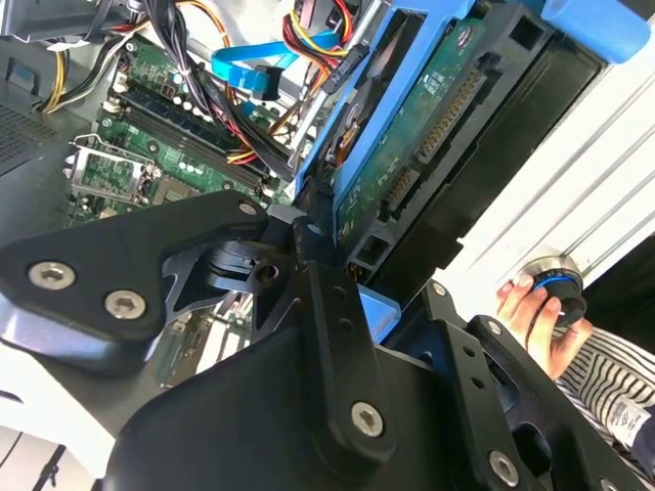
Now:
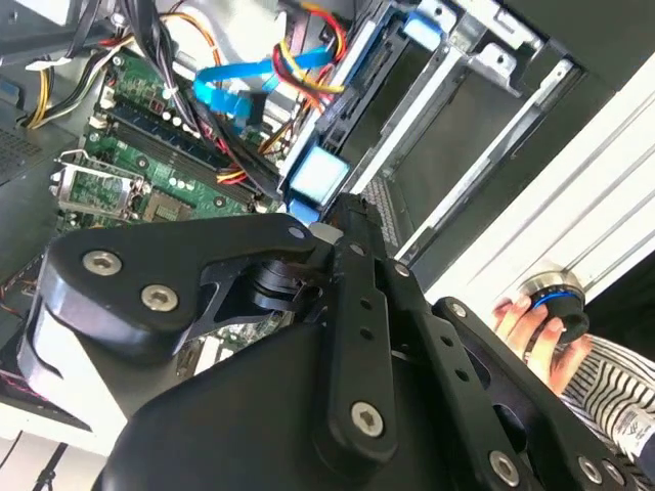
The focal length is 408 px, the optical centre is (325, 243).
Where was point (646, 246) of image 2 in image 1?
[639, 232]
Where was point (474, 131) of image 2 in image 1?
hidden
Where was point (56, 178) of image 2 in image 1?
[71, 161]
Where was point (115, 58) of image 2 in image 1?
[128, 44]
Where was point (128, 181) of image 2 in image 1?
[139, 165]
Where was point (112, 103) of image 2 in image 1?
[125, 88]
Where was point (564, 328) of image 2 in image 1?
[562, 311]
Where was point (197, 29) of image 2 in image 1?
[207, 15]
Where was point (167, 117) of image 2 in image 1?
[178, 101]
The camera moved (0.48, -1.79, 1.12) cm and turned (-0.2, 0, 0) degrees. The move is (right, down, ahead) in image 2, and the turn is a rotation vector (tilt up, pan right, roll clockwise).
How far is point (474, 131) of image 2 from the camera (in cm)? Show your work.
Same point in image 1: hidden, so can't triangulate
Depth by eye ≈ 25.6 cm
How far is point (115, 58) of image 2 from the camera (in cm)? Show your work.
Same point in image 1: (128, 44)
Lens distortion: small
Without the rotation = (128, 44) rotated by (0.2, 0, 0) degrees = (128, 42)
Parallax in y = 42 − 58 = -16 px
Pixels from centre = 42 − 243 = -201 px
Depth = (focal length × move down − pixels from centre × move ahead) ÷ parallax = (408 × (-1.79) − (-201) × 1.12) ÷ (-16) = (-730.32 − (-225.12)) ÷ (-16) = -505.2 ÷ (-16) = 31.6 cm
